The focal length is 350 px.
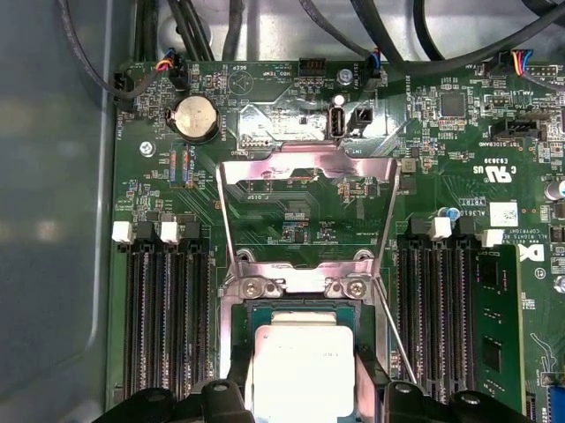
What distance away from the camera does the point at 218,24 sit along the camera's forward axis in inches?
7.46

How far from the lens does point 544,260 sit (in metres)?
0.162

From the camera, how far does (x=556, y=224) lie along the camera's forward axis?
6.40 inches

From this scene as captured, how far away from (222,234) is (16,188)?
0.263 feet

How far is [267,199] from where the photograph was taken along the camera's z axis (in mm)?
165

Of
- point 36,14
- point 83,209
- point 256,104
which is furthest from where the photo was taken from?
point 256,104

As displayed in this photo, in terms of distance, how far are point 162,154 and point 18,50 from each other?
2.62 inches

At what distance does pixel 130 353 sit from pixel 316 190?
0.113 meters

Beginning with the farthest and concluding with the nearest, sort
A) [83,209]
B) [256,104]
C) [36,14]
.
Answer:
[256,104] → [83,209] → [36,14]

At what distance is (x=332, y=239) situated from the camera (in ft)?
0.535

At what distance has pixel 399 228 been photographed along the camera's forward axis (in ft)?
0.532

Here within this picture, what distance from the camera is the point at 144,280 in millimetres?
159

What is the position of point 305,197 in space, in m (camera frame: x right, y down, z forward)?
(0.011, -0.008, 0.165)

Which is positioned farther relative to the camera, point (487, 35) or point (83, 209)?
point (487, 35)

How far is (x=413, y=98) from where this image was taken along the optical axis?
0.551 ft

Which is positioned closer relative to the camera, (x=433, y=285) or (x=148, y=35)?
(x=433, y=285)

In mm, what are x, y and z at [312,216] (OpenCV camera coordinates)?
(15, 1, 164)

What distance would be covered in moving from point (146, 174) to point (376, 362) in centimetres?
13.1

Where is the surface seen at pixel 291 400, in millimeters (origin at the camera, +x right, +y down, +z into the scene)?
(5, 79, 148)

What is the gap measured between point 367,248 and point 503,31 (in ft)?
0.456

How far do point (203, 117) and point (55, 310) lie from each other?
100 millimetres

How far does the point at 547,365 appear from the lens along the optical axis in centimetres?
15.8
